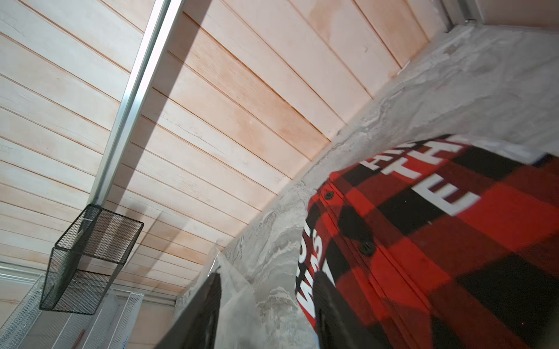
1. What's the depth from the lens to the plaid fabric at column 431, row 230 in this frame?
about 153 millimetres
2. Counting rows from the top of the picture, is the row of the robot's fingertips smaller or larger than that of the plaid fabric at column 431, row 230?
larger
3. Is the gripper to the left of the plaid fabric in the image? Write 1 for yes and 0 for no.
1
